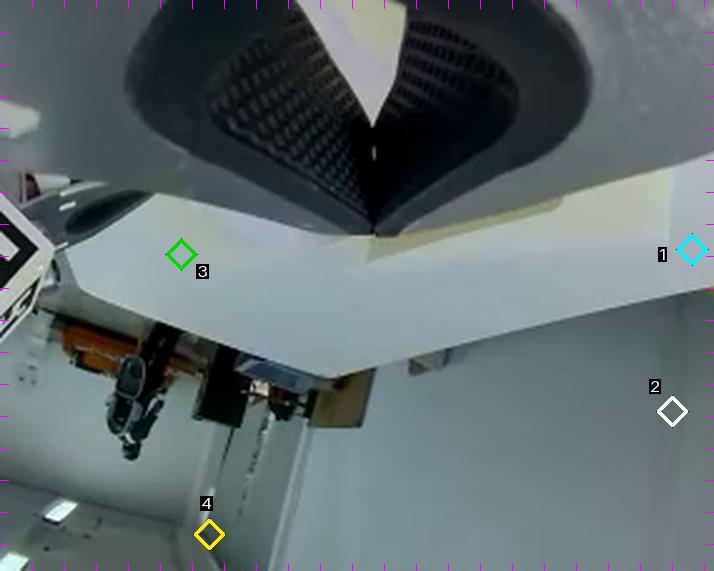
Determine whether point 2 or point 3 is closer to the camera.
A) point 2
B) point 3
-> B) point 3
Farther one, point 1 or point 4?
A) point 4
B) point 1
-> A) point 4
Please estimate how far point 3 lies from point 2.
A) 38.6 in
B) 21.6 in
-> A) 38.6 in
